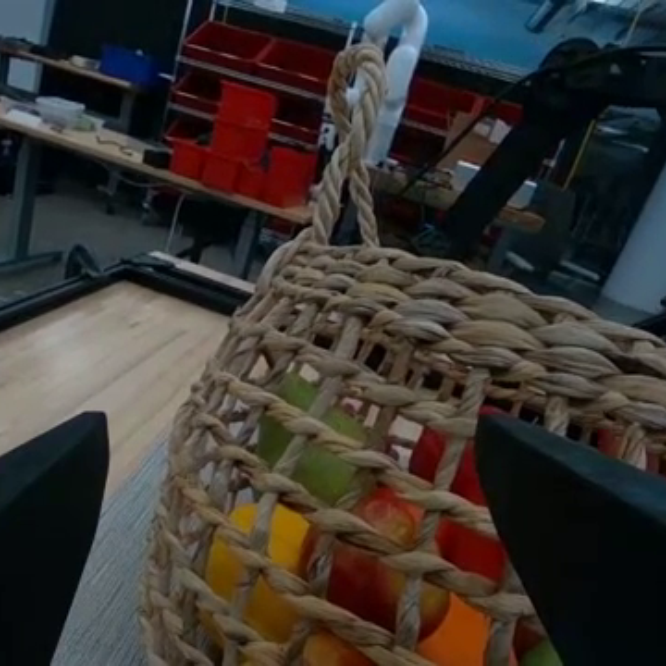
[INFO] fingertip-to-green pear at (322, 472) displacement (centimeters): right by 1.3, down by 4.6, forward by 6.2
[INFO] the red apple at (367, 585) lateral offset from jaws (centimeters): right by 2.3
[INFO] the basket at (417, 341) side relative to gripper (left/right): right
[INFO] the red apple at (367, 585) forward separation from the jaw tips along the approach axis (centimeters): 3.8
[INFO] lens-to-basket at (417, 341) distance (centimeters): 18.8
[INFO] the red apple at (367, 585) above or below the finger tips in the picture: below
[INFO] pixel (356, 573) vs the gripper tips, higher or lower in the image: lower
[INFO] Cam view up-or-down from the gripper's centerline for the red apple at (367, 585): down
